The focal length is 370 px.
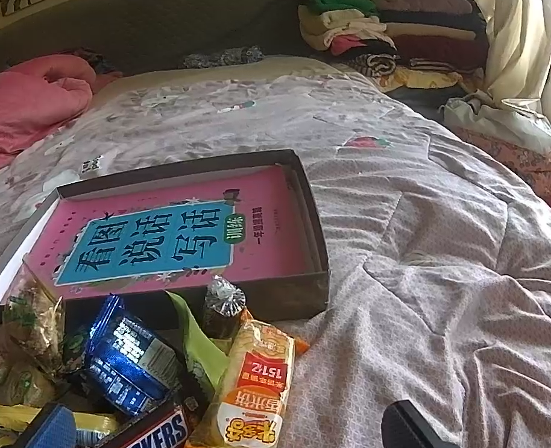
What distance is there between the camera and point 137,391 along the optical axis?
18.8 cm

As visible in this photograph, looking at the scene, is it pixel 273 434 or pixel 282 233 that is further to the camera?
pixel 282 233

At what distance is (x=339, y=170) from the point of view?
0.444 meters

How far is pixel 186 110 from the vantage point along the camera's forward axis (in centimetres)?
80.7

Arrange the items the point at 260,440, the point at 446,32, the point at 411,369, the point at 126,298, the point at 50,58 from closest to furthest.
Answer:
the point at 260,440
the point at 411,369
the point at 126,298
the point at 50,58
the point at 446,32

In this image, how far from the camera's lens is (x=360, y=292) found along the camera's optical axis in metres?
0.264

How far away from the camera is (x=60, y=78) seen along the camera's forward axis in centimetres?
114.8

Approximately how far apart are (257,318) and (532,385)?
0.199m

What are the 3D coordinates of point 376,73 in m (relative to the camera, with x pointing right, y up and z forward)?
(0.458, 0.687, 1.526)

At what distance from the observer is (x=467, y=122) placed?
135.2 centimetres

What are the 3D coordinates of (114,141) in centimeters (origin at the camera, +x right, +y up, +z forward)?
(-29.6, 16.8, 64.7)

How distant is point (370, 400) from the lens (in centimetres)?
18.5

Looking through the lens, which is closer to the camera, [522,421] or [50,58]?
[522,421]

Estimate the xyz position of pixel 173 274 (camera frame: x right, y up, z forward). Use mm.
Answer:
(-83, -40, 294)

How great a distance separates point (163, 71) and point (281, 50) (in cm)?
65.9

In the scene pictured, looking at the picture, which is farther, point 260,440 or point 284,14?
point 284,14

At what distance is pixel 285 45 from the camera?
1954mm

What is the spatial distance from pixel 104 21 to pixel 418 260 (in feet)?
7.321

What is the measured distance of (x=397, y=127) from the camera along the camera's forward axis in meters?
0.633

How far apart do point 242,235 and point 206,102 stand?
0.625 meters

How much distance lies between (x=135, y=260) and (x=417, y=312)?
23.9 cm

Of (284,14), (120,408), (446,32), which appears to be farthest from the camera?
(284,14)

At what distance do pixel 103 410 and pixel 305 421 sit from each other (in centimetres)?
12.7
